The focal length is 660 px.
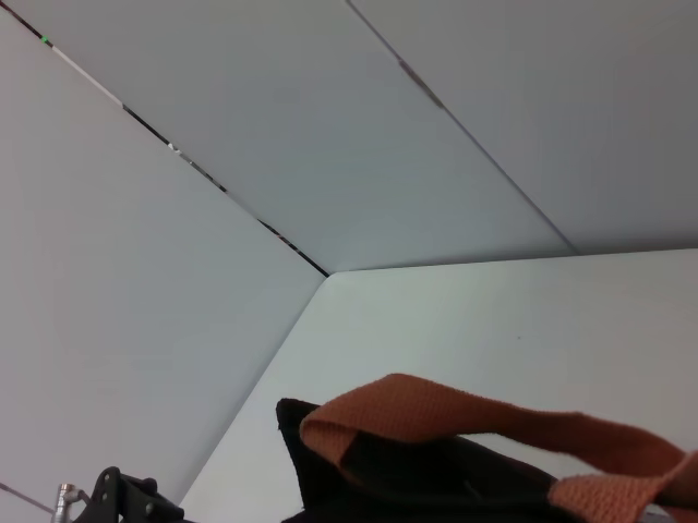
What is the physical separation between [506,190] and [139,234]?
463 millimetres

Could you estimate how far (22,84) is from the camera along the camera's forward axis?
71.9 centimetres

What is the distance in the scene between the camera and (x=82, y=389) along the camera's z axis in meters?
0.744

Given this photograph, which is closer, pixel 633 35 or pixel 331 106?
pixel 633 35

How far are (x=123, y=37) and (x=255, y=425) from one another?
0.432 m

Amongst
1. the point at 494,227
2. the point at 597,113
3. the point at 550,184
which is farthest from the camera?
the point at 494,227

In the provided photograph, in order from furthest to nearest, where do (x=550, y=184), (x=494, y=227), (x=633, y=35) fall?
(x=494, y=227) → (x=550, y=184) → (x=633, y=35)

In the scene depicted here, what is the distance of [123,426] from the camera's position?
2.515 feet

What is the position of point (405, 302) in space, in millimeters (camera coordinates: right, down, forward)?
(50, 41, 684)

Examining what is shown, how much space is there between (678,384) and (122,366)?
0.597 m

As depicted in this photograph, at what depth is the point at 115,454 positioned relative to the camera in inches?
29.93

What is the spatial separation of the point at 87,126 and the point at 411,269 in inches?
15.78

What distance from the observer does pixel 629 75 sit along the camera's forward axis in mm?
355

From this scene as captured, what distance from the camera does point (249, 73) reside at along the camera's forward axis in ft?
1.820

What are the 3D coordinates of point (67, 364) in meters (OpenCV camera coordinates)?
(-0.320, 0.112, 0.737)

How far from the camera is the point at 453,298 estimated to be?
62.4 centimetres

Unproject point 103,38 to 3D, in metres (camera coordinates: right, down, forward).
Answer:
(-0.250, -0.222, 0.658)

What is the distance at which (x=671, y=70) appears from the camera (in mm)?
338

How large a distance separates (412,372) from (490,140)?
9.09 inches

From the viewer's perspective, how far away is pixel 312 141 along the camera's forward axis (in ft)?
1.961

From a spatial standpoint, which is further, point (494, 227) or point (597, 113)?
point (494, 227)

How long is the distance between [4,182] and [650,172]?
0.630 m

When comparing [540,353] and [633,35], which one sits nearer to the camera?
[633,35]
